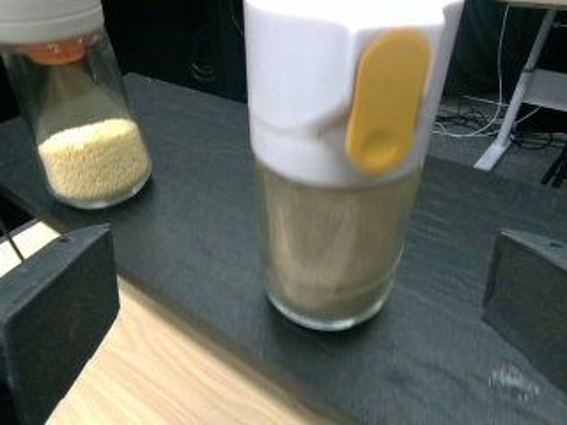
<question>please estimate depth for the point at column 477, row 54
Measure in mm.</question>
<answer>I'd say 2329 millimetres.</answer>
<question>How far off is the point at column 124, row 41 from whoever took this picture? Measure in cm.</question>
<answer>Around 127.7 centimetres.</answer>
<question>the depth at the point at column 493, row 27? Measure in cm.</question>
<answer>I'd say 222.3 centimetres.</answer>
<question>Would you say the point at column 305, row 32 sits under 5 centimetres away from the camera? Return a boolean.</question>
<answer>false</answer>
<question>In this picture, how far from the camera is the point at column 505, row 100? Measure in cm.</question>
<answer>240.0 centimetres, roughly.</answer>
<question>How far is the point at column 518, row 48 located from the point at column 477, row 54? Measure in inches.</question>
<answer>My estimate is 8.0 inches.</answer>
